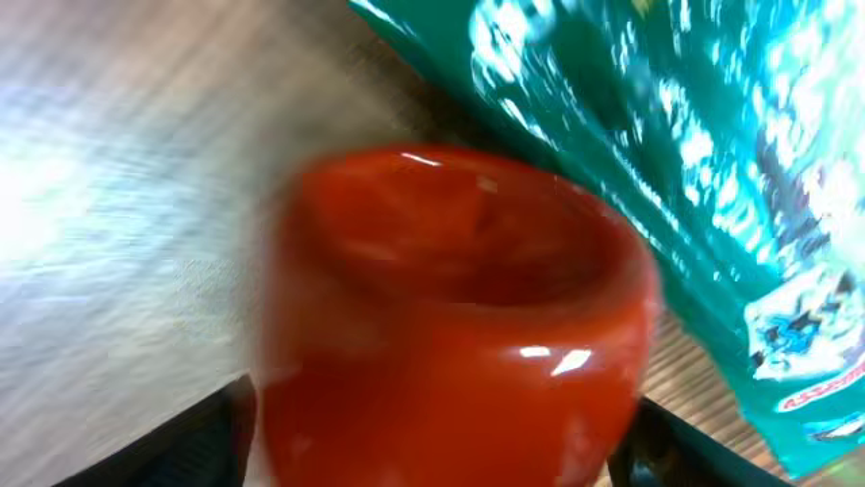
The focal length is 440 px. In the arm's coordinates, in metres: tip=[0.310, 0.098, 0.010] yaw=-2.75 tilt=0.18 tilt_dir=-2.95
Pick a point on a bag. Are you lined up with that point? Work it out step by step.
Bag: at (680, 100)
Where the gripper would land: (412, 336)
Offset right in the picture ≈ 0.051 m
Offset up in the picture ≈ 0.061 m
Picture right, in the arm's axes = (cos(yaw), sin(yaw)) = (cos(-2.75), sin(-2.75)) = (-0.924, -0.382)
Picture up, in the arm's axes = (-sin(yaw), cos(yaw)) = (0.382, -0.924)
Move = offset right × picture right + offset up × picture up = 0.051 × (-0.924, -0.382) + 0.061 × (0.382, -0.924) = (-0.024, -0.076) m
Target = tip + move = (0.310, 0.098) + (-0.024, -0.076) = (0.286, 0.022) m
Length of the move = √((-0.024)² + (-0.076)²) = 0.080 m
Lined up (within 0.02 m)? 0.080 ≥ 0.02, so no
